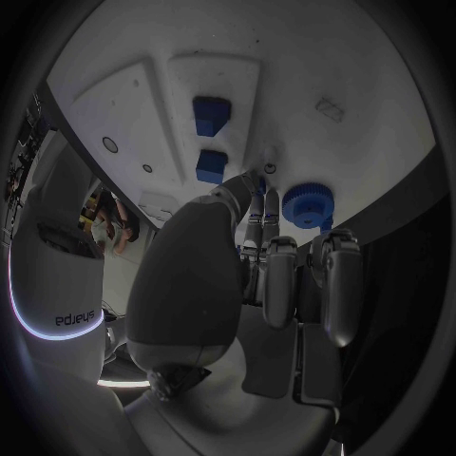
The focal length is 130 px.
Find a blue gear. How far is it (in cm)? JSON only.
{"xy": [309, 202], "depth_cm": 11.5}
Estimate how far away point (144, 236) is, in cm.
149.3
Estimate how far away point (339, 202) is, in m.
0.116
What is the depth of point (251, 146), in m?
0.096
